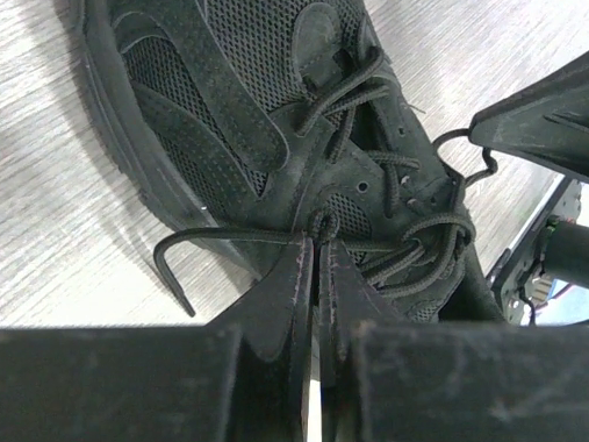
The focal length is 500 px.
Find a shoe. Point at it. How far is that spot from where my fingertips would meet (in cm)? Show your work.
Where the fingertips would meet: pixel (311, 243), depth ≈ 14.9 cm
Shoe: pixel (261, 133), depth ≈ 16.6 cm
Ahead = object depth − fingertip depth = 16.6 − 14.9 = 1.7 cm
Right of the fingertips ≈ -1.7 cm
Down from the fingertips ≈ -3.4 cm
Total distance = √(ahead² + right² + down²) = √(1.7² + (-1.7)² + (-3.4)²) = 4.2 cm
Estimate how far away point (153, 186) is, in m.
0.19
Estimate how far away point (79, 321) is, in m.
0.20
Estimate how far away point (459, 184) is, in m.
0.20
